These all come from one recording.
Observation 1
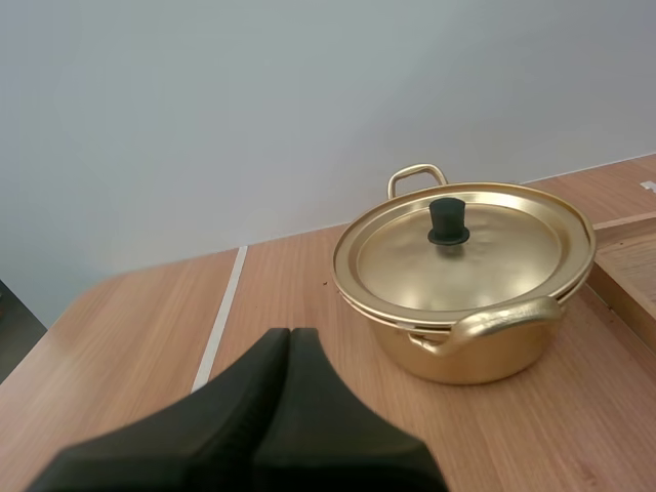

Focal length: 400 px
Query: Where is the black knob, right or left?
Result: Right
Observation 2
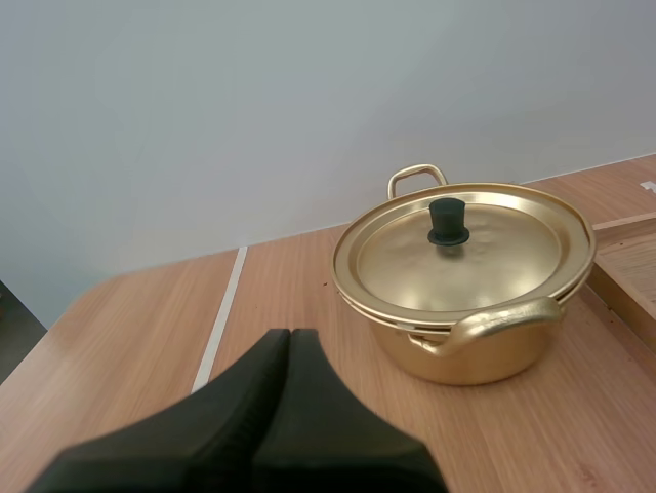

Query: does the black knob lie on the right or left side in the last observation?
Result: Right
